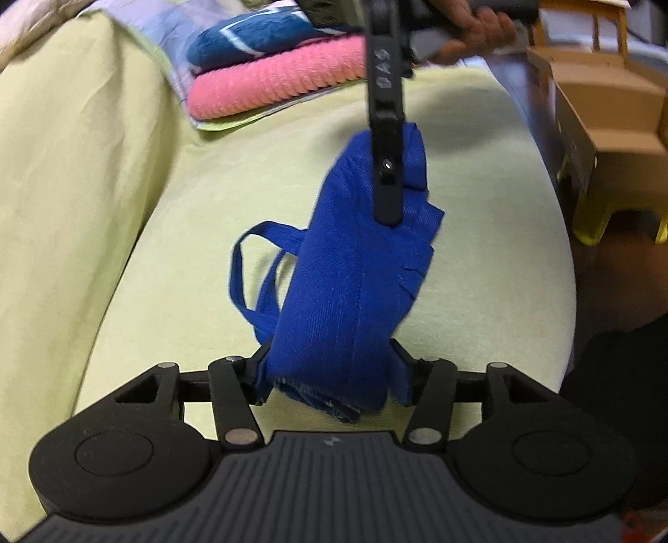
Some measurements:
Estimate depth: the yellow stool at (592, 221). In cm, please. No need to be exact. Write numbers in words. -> forty-four centimetres
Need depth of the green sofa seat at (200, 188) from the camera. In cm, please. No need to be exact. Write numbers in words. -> forty-one centimetres
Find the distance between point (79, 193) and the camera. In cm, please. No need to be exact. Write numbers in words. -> thirty-two centimetres
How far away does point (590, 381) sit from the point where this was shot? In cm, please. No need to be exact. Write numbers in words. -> thirteen centimetres
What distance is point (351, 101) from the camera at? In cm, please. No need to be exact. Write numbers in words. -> forty centimetres
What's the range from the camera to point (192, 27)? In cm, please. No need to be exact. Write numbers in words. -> forty-four centimetres
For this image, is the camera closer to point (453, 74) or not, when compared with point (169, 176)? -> yes
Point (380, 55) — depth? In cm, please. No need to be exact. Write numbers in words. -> twelve centimetres
